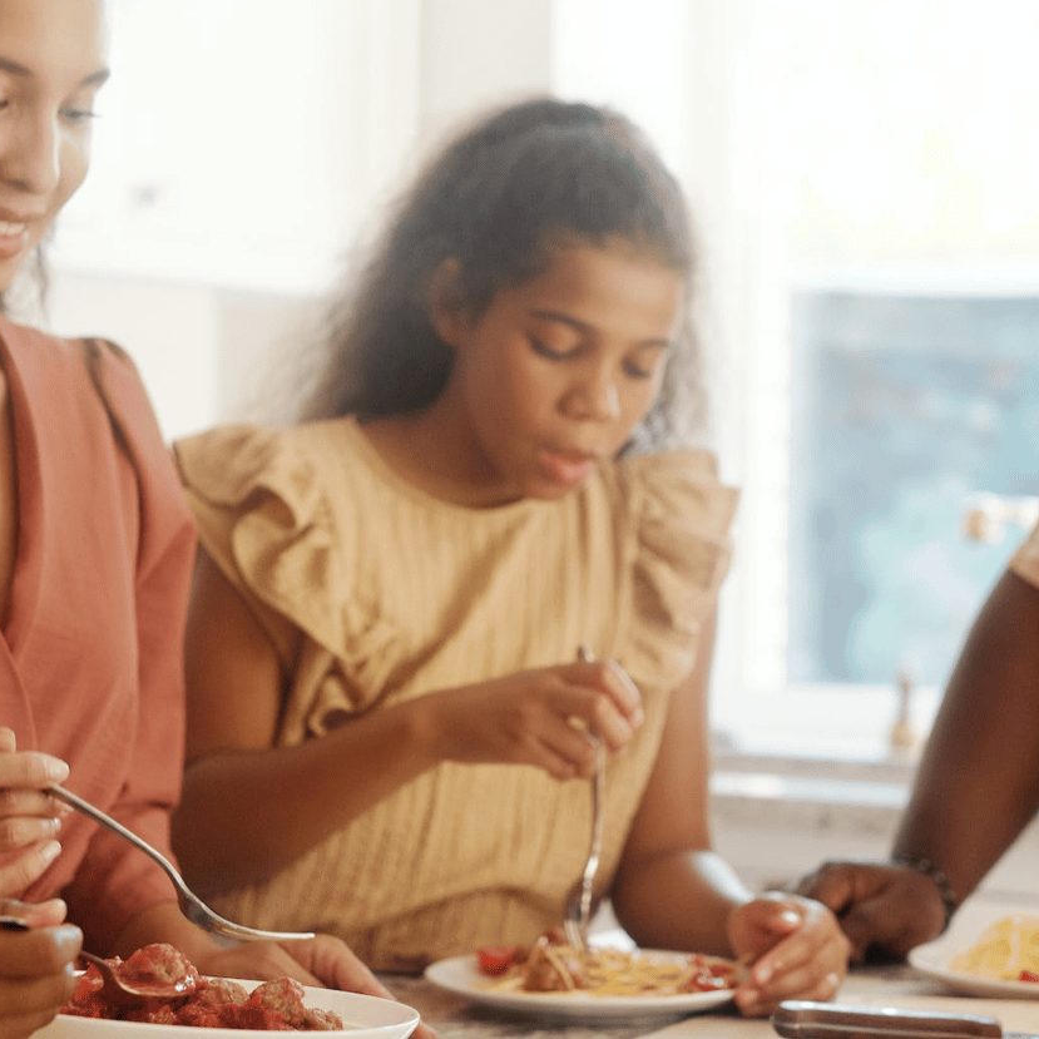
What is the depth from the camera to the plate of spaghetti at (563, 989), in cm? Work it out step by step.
Opposite edges: (424, 970), (732, 999)
Actual size across the view: about 19.6 cm
Size in the image = sqrt((732 - 424)^2 + (999 - 970)^2) = 309 px
Focal length: about 2150 px
Distance from the camera = focal length * actual size / size in the image = 2150 * 19.6 / 309 = 136.4 cm
